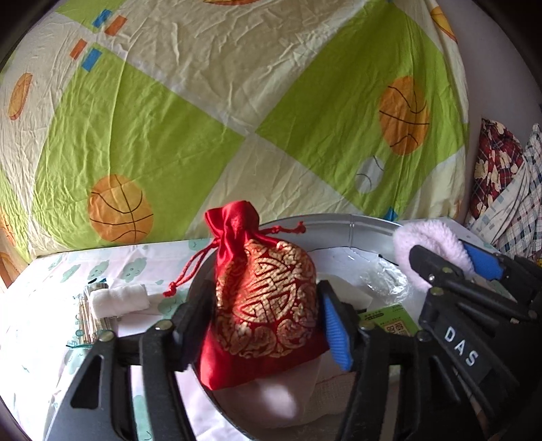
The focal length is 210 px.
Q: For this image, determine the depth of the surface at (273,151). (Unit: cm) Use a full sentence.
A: Along the camera's viewing axis, the surface at (273,151) is 30.5 centimeters out.
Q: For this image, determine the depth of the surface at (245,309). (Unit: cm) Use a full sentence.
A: Along the camera's viewing axis, the surface at (245,309) is 9.4 centimeters out.
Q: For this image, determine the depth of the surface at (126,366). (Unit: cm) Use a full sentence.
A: Along the camera's viewing axis, the surface at (126,366) is 5.9 centimeters out.
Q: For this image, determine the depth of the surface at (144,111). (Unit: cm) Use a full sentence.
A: Along the camera's viewing axis, the surface at (144,111) is 22.6 centimeters out.
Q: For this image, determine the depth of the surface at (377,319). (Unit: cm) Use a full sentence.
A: Along the camera's viewing axis, the surface at (377,319) is 14.6 centimeters out.
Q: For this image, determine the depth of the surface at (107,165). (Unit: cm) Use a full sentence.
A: Along the camera's viewing axis, the surface at (107,165) is 25.1 centimeters out.
